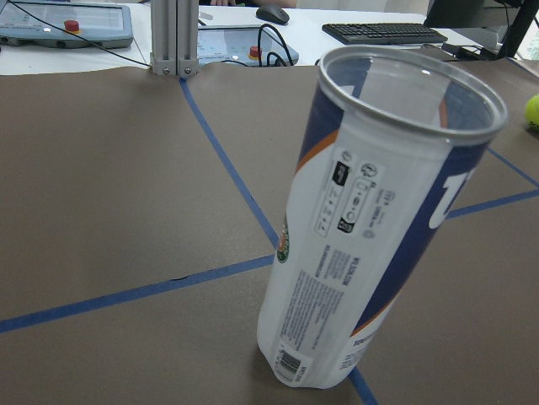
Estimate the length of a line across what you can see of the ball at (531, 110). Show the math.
Actual size ≈ 5.3 cm
Edge pixels: (531, 97), (531, 128)
Size in the image = 128 − 97 = 31 px
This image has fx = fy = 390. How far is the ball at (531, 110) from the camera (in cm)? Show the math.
Depth = focal length × actual size ÷ size in the image = 390 × 5.3 ÷ 31 = 66.7 cm
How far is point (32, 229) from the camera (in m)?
0.341
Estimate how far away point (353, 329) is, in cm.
21.1
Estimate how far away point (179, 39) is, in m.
0.562
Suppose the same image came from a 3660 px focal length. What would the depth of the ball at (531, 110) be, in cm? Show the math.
Depth = focal length × actual size ÷ size in the image = 3660 × 5.3 ÷ 31 = 625.7 cm
